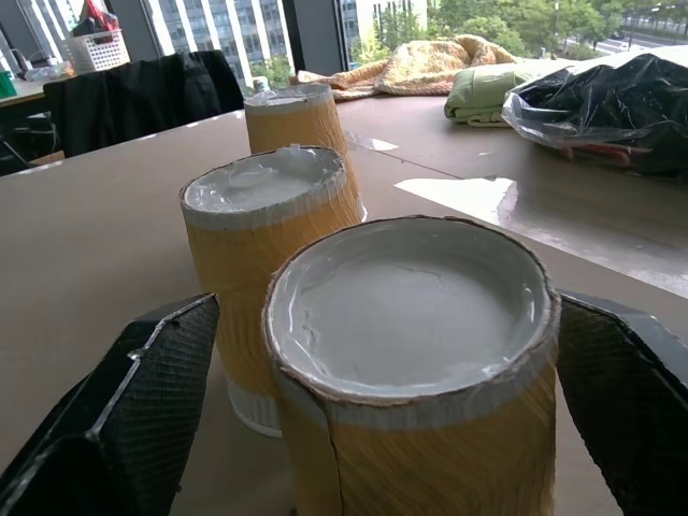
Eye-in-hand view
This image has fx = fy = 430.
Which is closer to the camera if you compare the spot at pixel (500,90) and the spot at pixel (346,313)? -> spot at pixel (346,313)
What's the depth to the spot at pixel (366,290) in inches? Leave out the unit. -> 3.5
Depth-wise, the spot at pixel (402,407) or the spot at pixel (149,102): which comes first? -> spot at pixel (402,407)
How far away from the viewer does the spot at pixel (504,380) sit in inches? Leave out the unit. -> 2.7
